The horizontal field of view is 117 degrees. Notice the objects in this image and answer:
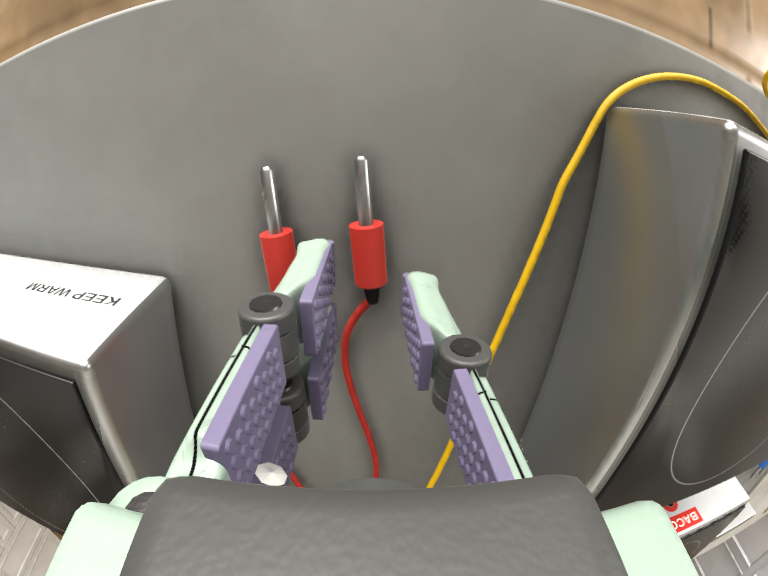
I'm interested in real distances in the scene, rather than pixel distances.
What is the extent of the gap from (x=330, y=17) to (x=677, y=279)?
16.9cm

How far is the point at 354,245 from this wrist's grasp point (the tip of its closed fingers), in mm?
40

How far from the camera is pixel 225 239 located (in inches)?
6.64

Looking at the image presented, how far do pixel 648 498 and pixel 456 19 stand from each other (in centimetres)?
26.6

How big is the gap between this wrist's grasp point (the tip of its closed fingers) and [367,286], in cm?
3.5

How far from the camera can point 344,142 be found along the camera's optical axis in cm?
15.2

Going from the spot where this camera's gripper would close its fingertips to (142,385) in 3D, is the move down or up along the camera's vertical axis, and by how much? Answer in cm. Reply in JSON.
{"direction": "down", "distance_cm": 3.6}

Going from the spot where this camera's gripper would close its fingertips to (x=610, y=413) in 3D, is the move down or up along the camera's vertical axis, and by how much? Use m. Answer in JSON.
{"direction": "down", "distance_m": 0.046}

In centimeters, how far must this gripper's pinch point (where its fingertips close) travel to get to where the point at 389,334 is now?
6.5

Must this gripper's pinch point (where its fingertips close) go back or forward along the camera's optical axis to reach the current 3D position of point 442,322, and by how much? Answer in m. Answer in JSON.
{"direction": "back", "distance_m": 0.020}

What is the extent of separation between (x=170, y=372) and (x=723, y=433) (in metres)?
0.310

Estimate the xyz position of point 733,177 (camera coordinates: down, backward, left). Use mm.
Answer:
(-36, -81, -113)

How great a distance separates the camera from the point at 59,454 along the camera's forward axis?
12.4cm

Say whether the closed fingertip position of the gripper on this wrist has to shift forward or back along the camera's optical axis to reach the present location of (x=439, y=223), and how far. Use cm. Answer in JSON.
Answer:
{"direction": "forward", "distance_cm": 3.7}

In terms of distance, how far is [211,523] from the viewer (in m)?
0.018

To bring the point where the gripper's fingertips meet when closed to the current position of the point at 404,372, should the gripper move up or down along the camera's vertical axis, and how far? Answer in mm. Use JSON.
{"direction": "down", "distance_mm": 37}

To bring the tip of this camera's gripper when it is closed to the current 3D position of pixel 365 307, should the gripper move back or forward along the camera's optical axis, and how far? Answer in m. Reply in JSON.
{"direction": "forward", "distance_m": 0.045}

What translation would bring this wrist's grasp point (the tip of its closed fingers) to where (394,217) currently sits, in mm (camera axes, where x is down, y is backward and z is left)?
(-42, -35, -10)

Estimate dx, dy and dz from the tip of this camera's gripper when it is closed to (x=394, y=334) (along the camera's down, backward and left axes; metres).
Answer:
(0.014, -0.063, -0.011)

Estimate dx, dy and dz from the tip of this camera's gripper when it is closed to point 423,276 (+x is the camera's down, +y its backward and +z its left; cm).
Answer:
(-1.4, -0.6, -2.0)
